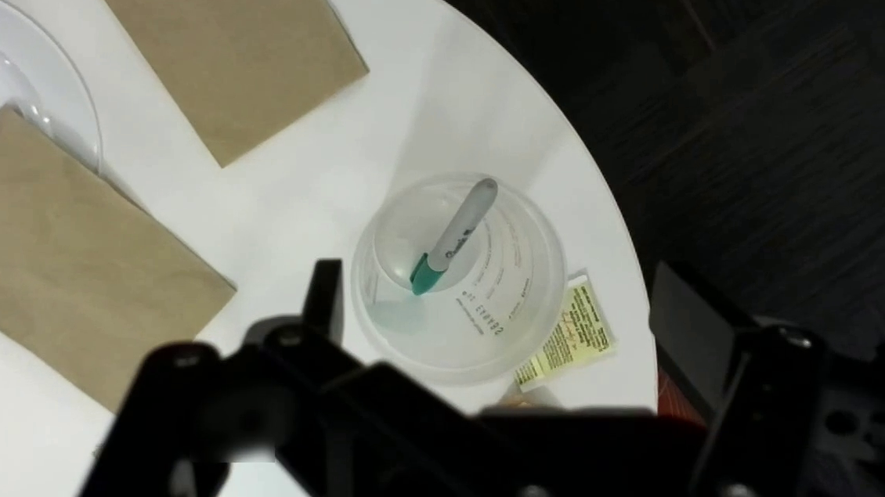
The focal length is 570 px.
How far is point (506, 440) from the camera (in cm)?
7.9
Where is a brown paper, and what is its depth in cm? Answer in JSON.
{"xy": [19, 233], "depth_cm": 32.2}
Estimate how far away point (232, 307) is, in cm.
34.5
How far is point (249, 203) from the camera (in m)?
0.34
